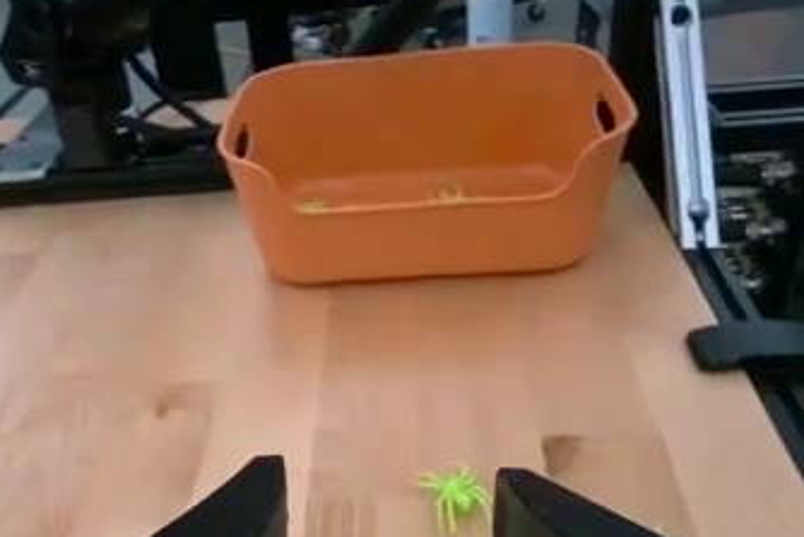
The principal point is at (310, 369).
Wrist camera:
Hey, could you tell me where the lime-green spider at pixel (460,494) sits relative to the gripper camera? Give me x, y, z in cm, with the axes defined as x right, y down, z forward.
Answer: 5.8, 4.8, 29.9
